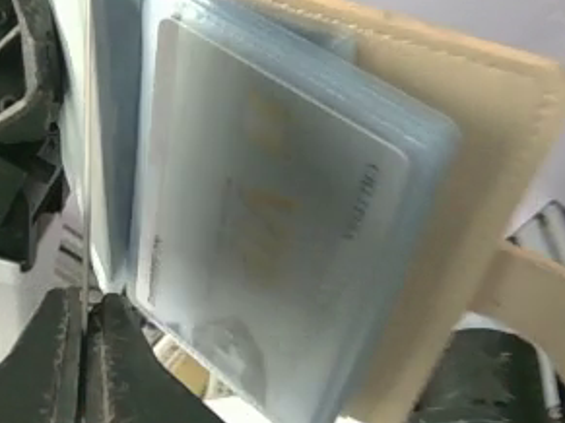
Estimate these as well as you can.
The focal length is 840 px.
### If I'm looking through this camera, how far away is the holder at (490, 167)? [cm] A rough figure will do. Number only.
14

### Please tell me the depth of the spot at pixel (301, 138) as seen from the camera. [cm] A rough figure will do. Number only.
14

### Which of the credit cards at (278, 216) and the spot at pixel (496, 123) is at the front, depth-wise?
spot at pixel (496, 123)

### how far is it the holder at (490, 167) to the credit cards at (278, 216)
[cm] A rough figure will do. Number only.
4

